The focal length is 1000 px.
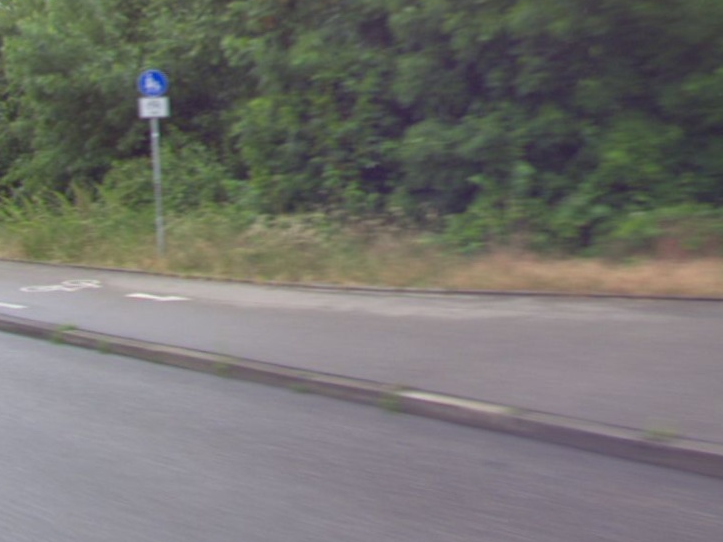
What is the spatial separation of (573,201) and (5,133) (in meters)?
16.8

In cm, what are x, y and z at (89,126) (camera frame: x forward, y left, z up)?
(2093, 557, 291)

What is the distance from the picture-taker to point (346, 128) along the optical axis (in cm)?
1379

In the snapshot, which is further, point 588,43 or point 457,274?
point 588,43

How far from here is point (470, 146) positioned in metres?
12.6

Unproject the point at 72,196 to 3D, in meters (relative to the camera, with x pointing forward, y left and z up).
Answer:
(21.74, 6.10, 1.58)

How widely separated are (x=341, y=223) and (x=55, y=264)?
6747 mm

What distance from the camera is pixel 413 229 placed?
13576mm

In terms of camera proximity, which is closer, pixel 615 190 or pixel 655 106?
pixel 615 190

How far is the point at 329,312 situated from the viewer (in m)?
10.5

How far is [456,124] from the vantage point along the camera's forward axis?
13.7 m

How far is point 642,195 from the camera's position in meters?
12.0

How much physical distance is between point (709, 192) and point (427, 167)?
13.0 ft

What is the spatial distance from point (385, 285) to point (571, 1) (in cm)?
405

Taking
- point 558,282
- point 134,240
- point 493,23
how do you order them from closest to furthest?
point 558,282, point 493,23, point 134,240

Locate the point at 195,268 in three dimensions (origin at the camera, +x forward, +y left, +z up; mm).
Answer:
(15057, 2422, 58)

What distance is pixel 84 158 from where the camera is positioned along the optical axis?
21370 millimetres

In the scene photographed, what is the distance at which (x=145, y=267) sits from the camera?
15.9 m

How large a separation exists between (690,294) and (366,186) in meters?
5.80

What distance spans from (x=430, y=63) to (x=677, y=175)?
363 centimetres

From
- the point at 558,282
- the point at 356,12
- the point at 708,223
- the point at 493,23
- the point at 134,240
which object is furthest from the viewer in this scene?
the point at 134,240

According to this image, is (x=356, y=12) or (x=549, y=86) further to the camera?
(x=356, y=12)

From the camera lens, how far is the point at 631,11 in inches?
497
